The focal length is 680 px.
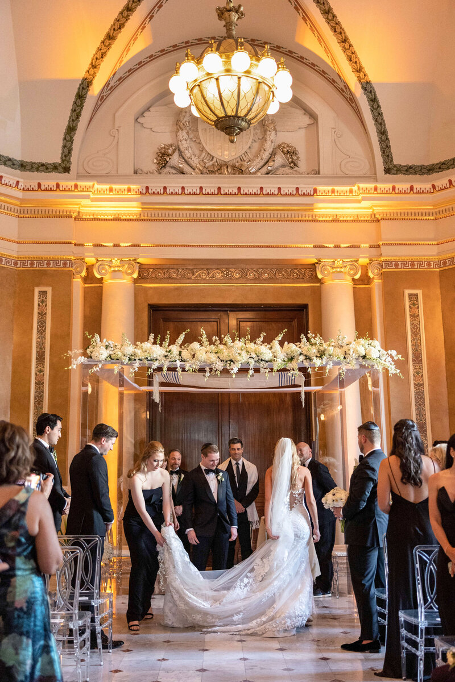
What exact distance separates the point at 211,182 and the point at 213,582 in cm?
633

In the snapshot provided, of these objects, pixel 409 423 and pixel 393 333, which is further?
pixel 393 333

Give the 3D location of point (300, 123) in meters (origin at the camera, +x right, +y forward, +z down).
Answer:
(1.18, 11.14, -3.56)

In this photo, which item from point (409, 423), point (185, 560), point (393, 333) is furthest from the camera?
point (393, 333)

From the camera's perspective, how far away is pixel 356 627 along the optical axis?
6.52 m

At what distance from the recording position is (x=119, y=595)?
26.8ft

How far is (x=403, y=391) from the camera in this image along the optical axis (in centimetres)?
1015

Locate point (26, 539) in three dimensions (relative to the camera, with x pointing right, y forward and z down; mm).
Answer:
(-868, 2951, 856)

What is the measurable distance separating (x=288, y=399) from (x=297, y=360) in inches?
125

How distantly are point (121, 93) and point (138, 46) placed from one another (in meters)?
0.79

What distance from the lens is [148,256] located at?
10.5 meters

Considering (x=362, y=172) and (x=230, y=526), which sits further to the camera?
(x=362, y=172)

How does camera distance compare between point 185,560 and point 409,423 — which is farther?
point 185,560

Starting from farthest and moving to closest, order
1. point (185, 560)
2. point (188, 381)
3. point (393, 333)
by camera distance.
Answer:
1. point (393, 333)
2. point (188, 381)
3. point (185, 560)

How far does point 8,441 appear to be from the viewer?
2951 mm

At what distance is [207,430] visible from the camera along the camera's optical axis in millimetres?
10641

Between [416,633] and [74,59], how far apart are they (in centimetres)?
905

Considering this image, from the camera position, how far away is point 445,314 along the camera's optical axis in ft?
34.1

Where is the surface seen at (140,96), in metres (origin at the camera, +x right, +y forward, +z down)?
(-1.41, 11.08, -3.97)

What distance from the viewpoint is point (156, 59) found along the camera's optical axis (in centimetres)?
1094

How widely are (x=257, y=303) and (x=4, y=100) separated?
4937 millimetres

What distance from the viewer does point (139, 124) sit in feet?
36.4

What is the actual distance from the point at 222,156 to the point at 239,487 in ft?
17.2
